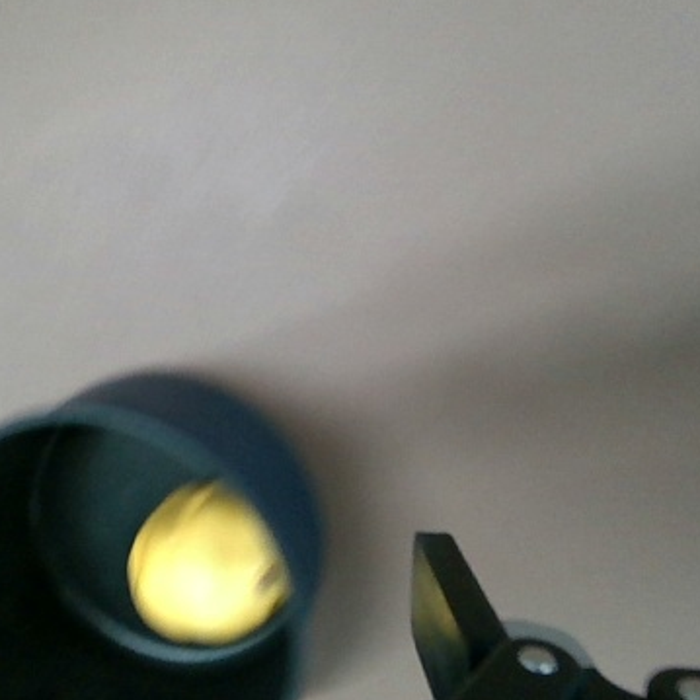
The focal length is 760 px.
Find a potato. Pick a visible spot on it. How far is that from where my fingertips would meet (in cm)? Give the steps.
Where the fingertips would meet: at (199, 548), depth ≈ 16.4 cm
Potato: at (207, 560), depth ≈ 31.5 cm
Forward = object depth − fingertip depth = 31.5 − 16.4 = 15.1 cm
Right of the fingertips ≈ -0.6 cm
Down from the fingertips ≈ 6.0 cm
Distance = √(forward² + right² + down²) = √(15.1² + (-0.6)² + 6.0²) = 16.3 cm
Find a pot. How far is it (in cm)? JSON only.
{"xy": [273, 486], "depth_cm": 31.7}
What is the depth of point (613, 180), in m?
0.310
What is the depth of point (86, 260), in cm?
38.0
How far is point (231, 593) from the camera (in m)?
0.313
